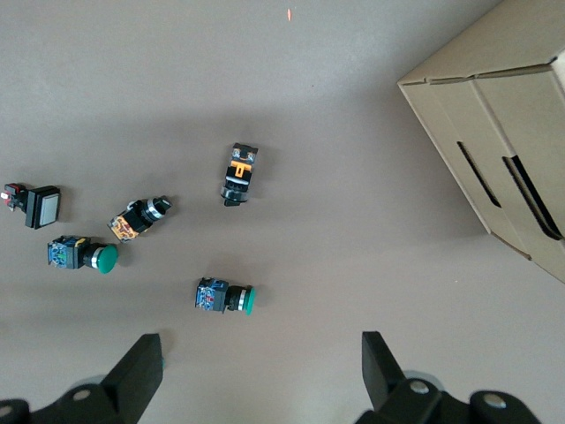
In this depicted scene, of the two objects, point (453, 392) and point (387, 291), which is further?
point (453, 392)

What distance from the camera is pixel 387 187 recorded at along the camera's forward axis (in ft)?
1.455

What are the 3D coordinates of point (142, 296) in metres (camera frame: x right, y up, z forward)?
(-0.207, -0.121, 0.495)

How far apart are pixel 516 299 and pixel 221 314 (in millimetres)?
437

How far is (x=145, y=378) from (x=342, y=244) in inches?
14.34

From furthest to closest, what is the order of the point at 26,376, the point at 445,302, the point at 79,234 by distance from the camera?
the point at 26,376
the point at 445,302
the point at 79,234

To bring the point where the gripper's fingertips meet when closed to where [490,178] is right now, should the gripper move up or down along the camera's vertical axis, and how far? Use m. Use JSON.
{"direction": "up", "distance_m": 0.094}

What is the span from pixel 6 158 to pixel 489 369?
0.759 metres

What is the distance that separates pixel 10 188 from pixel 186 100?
0.252 meters

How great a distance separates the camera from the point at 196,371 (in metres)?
0.540

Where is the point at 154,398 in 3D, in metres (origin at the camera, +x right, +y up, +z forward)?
(-0.213, -0.305, 0.558)

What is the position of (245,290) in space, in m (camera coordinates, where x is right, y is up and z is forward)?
(-0.054, -0.108, 0.480)

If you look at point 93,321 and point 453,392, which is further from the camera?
point 453,392

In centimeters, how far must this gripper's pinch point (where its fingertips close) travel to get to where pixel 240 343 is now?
38.8

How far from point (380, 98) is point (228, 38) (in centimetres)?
19.1

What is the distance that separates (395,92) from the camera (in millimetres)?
406

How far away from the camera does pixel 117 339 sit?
0.519 metres

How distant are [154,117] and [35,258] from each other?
0.883ft

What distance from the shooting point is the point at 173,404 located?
56.1cm

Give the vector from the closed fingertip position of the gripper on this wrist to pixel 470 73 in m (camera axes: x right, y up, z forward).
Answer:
(0.144, 0.160, 0.079)

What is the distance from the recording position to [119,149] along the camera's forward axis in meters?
0.427

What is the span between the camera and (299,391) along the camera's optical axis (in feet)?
1.816

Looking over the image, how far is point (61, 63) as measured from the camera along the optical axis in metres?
0.394

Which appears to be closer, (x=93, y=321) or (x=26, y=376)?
(x=93, y=321)

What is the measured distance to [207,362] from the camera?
0.534m

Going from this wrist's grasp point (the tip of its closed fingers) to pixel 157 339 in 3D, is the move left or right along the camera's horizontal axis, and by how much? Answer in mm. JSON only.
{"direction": "left", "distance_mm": 45}

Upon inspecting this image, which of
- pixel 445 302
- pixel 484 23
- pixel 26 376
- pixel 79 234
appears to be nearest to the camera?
pixel 484 23
